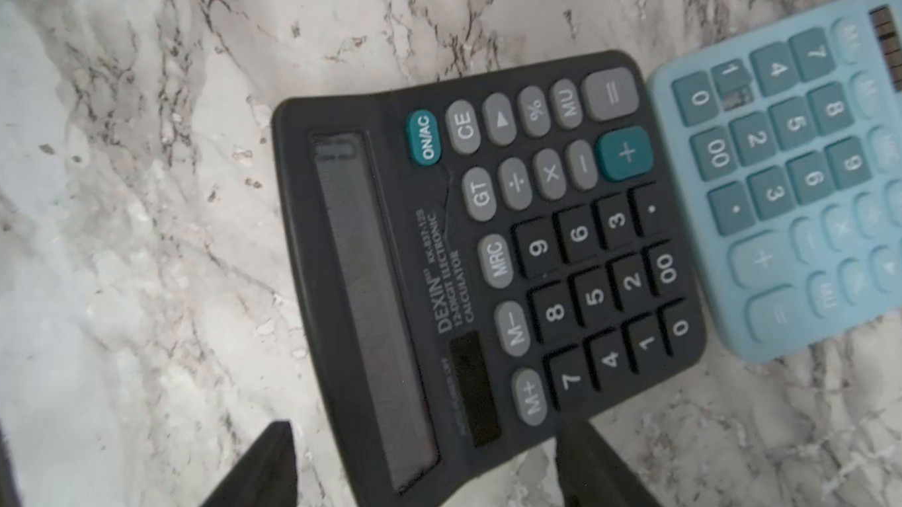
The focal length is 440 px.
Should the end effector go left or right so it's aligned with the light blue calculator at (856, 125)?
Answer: Right.
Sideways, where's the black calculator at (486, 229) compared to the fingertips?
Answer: 2.2 centimetres right.
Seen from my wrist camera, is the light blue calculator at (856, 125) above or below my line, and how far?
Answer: 3.3 centimetres up.
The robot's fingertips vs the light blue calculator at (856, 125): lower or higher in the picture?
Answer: Lower.
